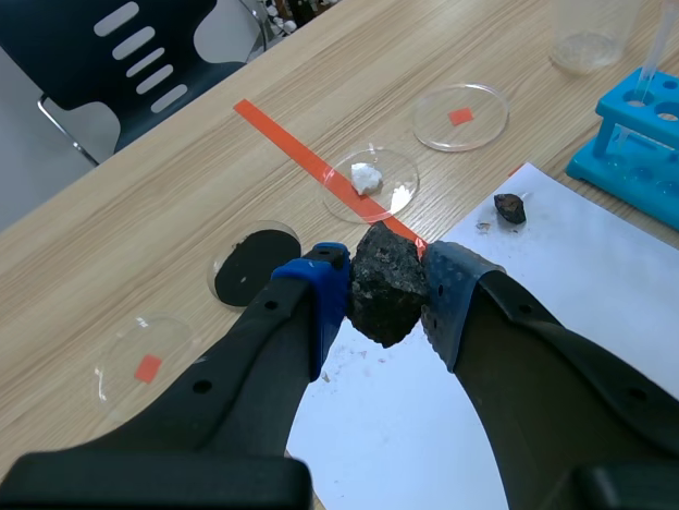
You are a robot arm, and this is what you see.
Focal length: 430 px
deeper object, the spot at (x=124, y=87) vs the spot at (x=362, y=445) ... the spot at (x=124, y=87)
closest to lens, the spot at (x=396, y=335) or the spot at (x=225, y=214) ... the spot at (x=396, y=335)
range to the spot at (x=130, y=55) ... 40.1 inches
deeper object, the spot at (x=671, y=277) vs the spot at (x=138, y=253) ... the spot at (x=138, y=253)
